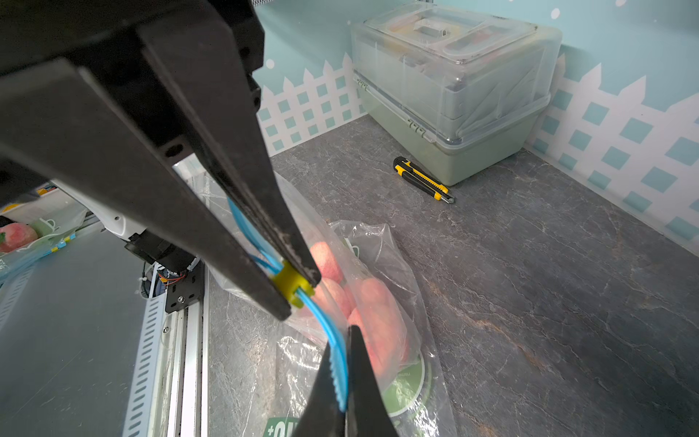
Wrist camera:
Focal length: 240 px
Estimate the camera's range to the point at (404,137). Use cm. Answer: 56.3
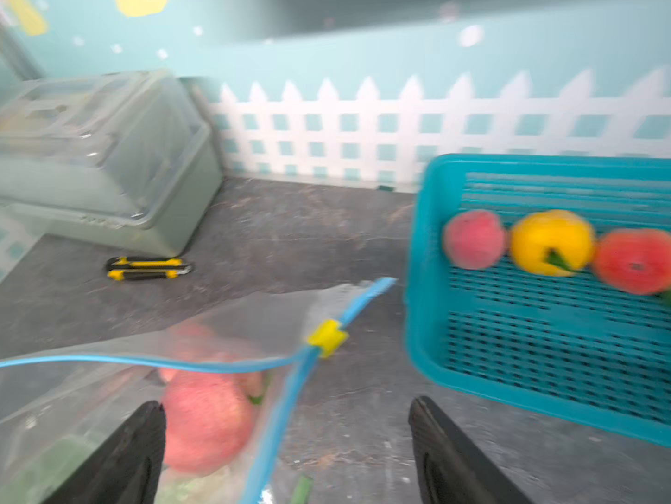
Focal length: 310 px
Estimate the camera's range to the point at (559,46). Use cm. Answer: 39.4
